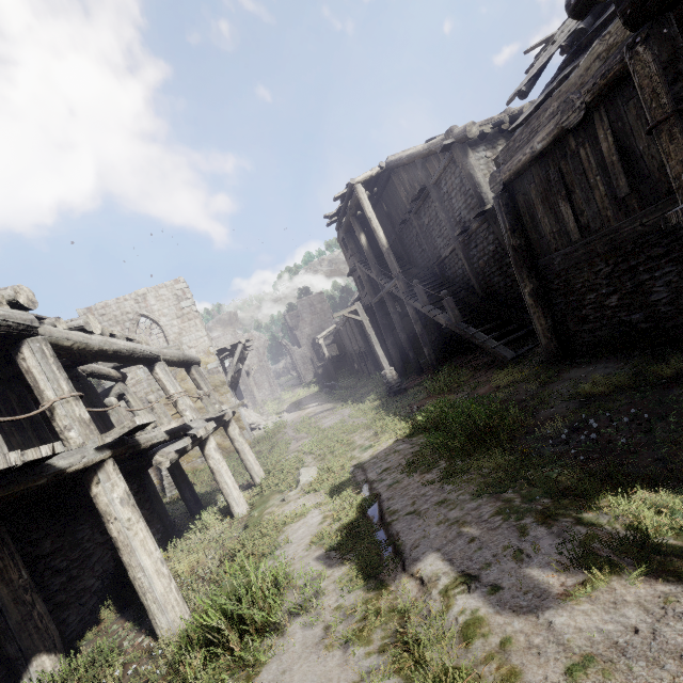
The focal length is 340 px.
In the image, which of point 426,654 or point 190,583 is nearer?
point 426,654

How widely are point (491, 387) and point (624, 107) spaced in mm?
6656

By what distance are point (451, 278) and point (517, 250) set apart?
25.2ft

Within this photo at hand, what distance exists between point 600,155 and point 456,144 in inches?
293

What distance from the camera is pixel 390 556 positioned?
3846mm

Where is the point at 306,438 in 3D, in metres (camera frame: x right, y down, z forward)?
(-1.49, 4.14, 14.63)

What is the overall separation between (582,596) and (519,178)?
8596 millimetres

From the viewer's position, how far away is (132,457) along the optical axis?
7445 millimetres

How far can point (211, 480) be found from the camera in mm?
15961

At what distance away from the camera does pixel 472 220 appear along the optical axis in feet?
44.3

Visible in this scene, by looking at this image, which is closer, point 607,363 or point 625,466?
point 625,466

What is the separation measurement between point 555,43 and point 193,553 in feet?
45.8

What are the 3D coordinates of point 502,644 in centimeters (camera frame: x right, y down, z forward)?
(106, 200, 225)

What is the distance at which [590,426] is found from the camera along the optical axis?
5.00 m

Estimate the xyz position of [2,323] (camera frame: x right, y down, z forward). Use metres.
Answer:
(-4.55, -0.24, 4.58)

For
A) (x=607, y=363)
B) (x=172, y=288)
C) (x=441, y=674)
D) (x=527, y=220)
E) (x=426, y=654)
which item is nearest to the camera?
(x=441, y=674)

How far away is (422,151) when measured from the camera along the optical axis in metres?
14.7

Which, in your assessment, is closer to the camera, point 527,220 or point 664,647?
point 664,647

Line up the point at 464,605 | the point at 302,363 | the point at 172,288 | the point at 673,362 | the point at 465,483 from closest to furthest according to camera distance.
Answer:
1. the point at 464,605
2. the point at 465,483
3. the point at 673,362
4. the point at 172,288
5. the point at 302,363

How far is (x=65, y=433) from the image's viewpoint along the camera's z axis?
4.82m

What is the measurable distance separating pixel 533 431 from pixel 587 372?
2.56 m

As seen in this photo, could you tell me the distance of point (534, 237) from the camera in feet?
27.6

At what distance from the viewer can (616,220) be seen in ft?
20.9
